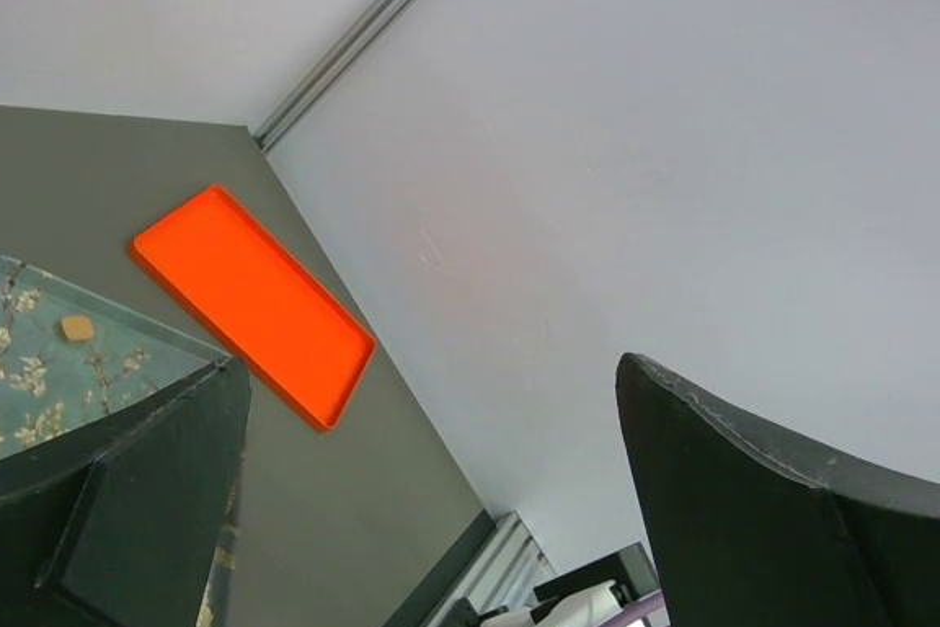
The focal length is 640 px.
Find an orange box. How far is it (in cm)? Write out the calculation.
Position in the image: (209, 252)
Opposite edges: (169, 216), (352, 388)
Apparent span = √((352 - 169)² + (388 - 216)²) = 251 px
Actual span ≈ 32.5 cm
Distance = focal length × actual span / apparent span = 640 × 32.5 / 251 = 82.9 cm
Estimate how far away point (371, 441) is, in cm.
84.2
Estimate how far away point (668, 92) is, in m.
0.79
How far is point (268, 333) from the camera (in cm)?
80.8
